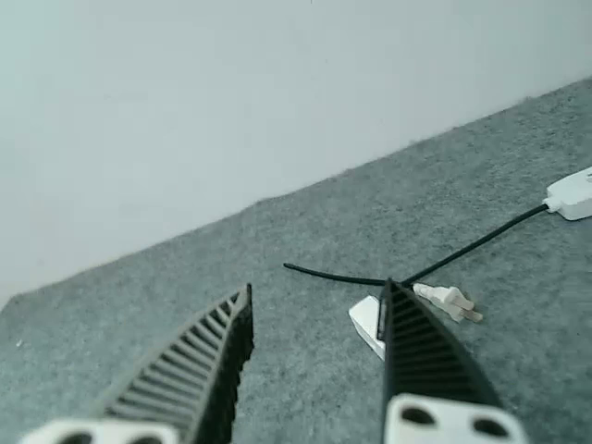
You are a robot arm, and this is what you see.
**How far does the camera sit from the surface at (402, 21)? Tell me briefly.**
Somewhere near 401 millimetres.

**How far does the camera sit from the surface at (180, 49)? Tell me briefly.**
Somewhere near 411 millimetres.

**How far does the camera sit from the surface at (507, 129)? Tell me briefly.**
Somewhere near 422 millimetres.

